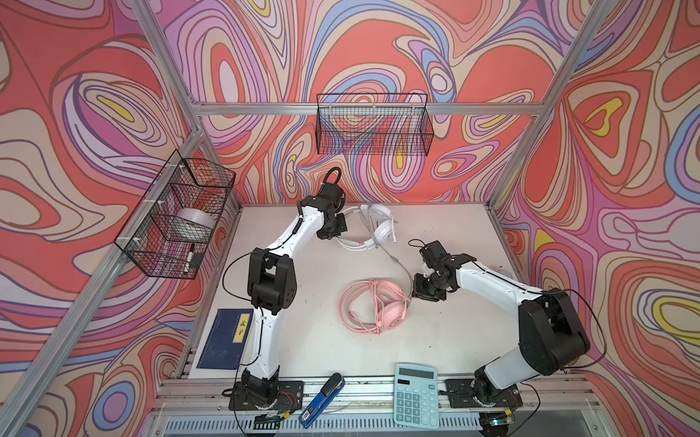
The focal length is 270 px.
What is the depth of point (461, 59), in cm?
84.8
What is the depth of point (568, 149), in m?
0.843
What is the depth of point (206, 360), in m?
0.798
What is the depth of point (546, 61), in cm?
84.6
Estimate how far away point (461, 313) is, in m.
0.903
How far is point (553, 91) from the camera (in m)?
0.885
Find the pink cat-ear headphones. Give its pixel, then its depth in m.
(391, 303), 0.828 m
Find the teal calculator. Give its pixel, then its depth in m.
(416, 386), 0.742 m
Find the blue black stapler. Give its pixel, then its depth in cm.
(337, 382), 72.2 cm
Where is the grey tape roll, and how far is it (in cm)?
(197, 225), 71.3 cm
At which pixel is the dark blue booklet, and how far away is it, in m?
(224, 343), 0.830 m
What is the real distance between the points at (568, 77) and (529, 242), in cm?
56.2
